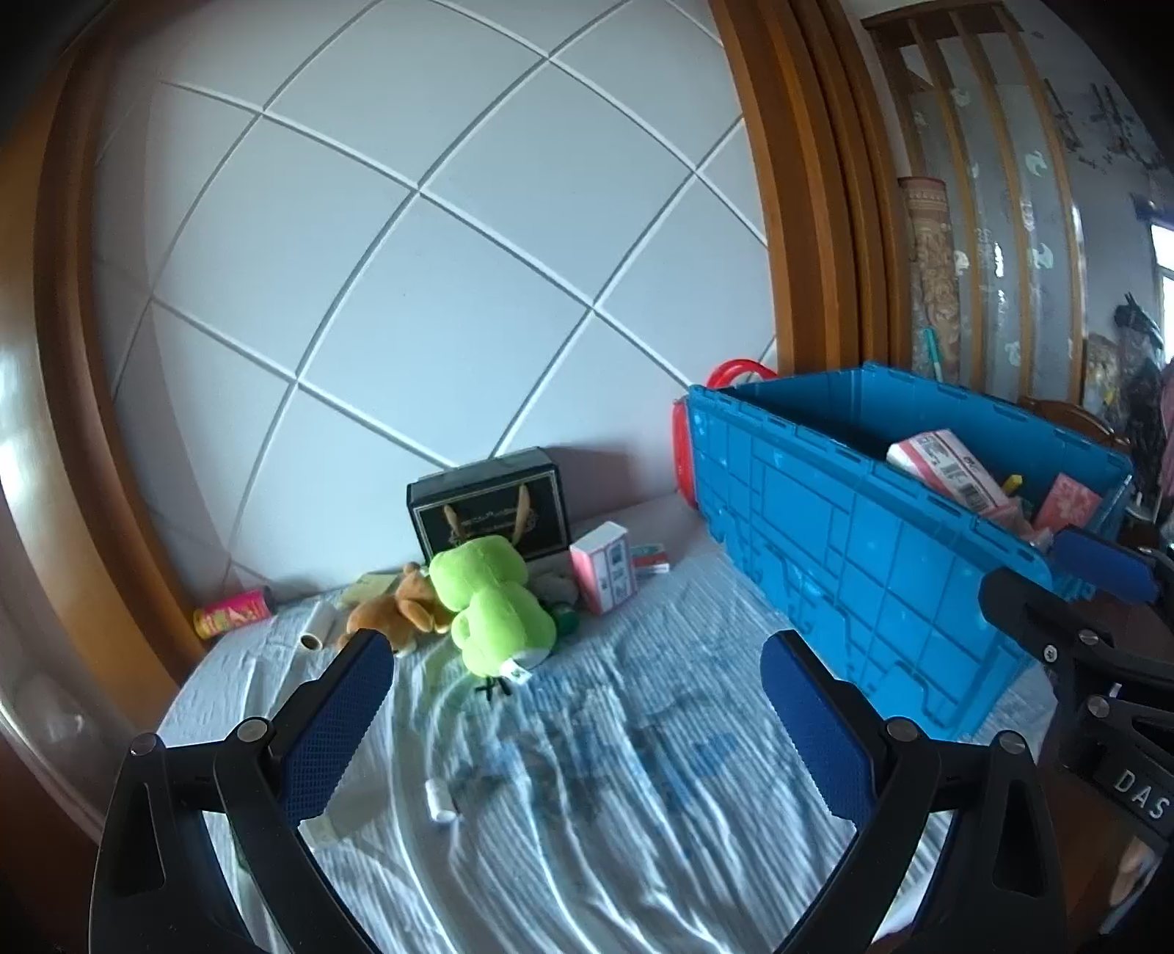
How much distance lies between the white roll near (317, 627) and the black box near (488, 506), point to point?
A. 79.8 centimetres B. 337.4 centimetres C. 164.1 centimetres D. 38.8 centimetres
D.
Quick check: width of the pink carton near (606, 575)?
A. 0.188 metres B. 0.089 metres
B.
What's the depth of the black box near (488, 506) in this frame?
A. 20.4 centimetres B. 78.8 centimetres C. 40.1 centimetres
B.
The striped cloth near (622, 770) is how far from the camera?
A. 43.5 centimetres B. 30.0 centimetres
A.
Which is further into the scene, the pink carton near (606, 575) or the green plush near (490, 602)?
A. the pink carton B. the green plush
A.
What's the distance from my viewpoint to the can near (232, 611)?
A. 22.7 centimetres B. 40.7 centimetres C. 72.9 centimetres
C.
